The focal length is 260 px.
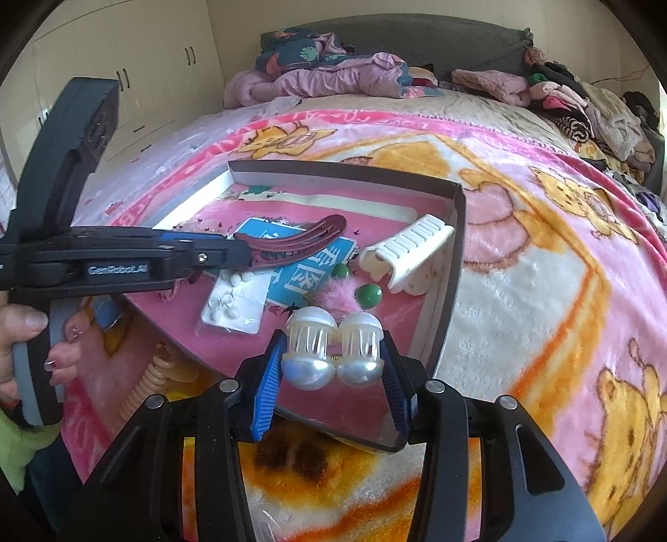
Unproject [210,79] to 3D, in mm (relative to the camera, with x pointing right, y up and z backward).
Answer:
(-1296, 2085, -1909)

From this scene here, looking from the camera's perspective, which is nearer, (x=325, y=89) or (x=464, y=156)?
(x=464, y=156)

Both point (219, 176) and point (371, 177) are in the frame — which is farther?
point (219, 176)

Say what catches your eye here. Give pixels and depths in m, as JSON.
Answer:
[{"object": "pearl clip", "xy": [331, 350], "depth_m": 0.103}]

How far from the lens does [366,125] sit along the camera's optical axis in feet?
1.62

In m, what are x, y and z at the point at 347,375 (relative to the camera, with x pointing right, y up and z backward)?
(0.007, -0.040, -0.096)

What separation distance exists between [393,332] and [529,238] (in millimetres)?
182

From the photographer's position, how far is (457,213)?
194 mm

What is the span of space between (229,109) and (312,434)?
1819 mm

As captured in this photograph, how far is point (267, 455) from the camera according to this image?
115mm

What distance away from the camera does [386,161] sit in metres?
0.34

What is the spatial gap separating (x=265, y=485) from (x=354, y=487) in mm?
50

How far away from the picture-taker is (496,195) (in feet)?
0.85

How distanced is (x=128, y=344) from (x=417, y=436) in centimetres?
23.7

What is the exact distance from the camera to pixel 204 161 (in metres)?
0.46

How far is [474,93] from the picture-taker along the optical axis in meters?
1.05

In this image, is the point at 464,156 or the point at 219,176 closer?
the point at 219,176

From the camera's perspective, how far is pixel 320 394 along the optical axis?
13.5cm
